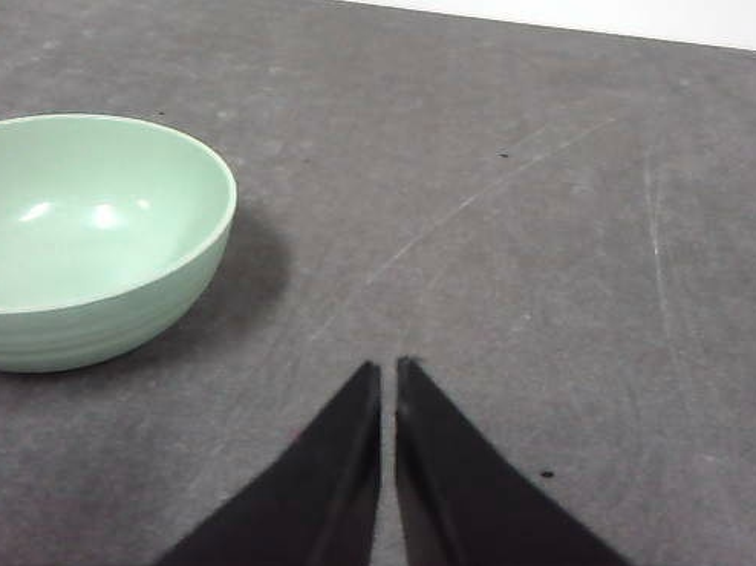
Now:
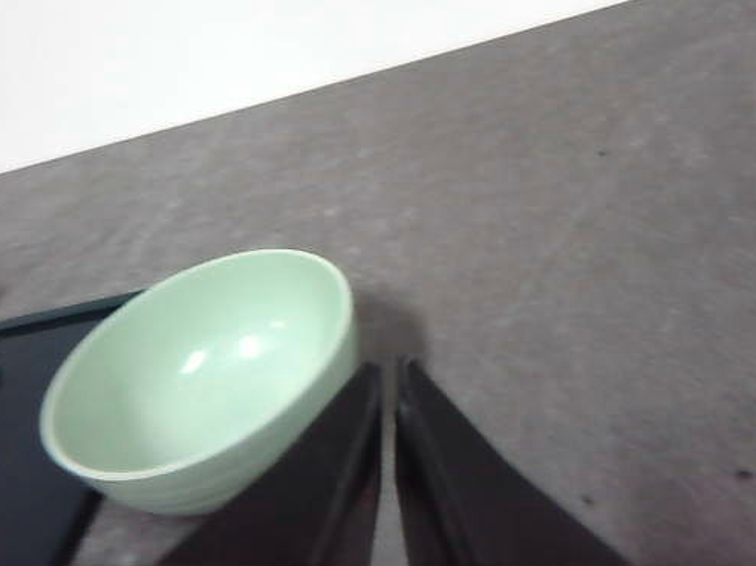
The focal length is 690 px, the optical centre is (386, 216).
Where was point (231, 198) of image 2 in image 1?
[120, 62]
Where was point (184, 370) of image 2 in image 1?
[20, 217]
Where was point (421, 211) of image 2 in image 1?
[318, 147]
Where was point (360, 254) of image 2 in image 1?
[244, 167]
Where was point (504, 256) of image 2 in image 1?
[387, 216]
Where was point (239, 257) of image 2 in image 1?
[122, 120]
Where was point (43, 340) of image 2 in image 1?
out of view
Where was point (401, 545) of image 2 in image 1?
[207, 456]
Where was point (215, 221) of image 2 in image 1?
[94, 78]
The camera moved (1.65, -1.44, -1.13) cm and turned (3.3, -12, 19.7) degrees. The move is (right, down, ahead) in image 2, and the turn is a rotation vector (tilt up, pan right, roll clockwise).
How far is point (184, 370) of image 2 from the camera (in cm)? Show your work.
Match in image 1: (20, 217)
Lens distortion: small
With the camera's turn undone = (20, 217) rotated by (-3.3, 12, -19.7) degrees = (211, 345)
Shift in x = 211 - 184 = 27 px
Pixels from centre = 211 - 386 = -175 px
Depth = (focal length * move right - pixels from centre * move ahead) / shift = (690 * 1.65 - (-175) * (-1.13)) / 27 = (1138.5 - 197.75) / 27 = 940.75 / 27 = 34.8 cm
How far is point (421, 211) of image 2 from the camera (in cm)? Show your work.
Match in image 1: (318, 147)
Lens distortion: small
With the camera's turn undone = (318, 147) rotated by (-3.3, 12, -19.7) degrees = (448, 189)
Shift in x = 448 - 421 = 27 px
Pixels from centre = 448 - 386 = 62 px
Depth = (focal length * move right - pixels from centre * move ahead) / shift = (690 * 1.65 - 62 * (-1.13)) / 27 = (1138.5 - (-70.06)) / 27 = 1208.56 / 27 = 44.8 cm
